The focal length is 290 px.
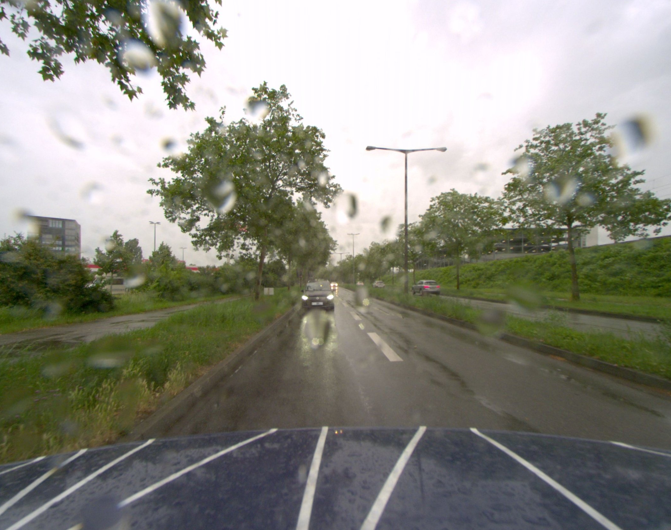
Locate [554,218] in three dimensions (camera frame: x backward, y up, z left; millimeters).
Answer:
(-17658, 2702, -12811)

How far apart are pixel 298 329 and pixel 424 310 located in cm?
586

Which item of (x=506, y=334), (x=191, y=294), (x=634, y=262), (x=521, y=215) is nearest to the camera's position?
(x=506, y=334)

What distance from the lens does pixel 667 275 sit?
23544 millimetres

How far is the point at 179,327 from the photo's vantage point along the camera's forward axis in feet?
31.4

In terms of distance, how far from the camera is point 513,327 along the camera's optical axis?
790 cm

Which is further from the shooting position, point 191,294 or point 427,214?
point 427,214

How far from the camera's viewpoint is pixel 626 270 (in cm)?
2788

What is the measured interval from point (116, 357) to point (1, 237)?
35.8ft

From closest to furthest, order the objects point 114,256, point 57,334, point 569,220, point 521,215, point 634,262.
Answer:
point 57,334 → point 569,220 → point 521,215 → point 114,256 → point 634,262

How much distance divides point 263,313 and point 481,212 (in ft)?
86.4

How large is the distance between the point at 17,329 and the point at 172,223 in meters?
6.22

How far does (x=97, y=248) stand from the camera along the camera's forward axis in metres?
25.1

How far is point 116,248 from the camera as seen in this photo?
2470 centimetres

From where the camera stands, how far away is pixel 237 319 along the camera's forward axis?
31.7 feet

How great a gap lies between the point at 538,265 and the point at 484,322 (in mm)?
40107

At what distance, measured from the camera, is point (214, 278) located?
27687 mm

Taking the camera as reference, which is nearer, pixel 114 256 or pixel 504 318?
pixel 504 318

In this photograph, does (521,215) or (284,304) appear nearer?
(284,304)

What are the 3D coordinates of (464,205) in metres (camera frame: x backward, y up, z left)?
(-31.68, 6.24, -13.64)

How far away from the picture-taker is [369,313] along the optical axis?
13.8 meters

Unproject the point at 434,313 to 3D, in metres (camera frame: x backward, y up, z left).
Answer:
(-11.88, -2.00, -4.00)

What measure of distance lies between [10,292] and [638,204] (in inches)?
1210
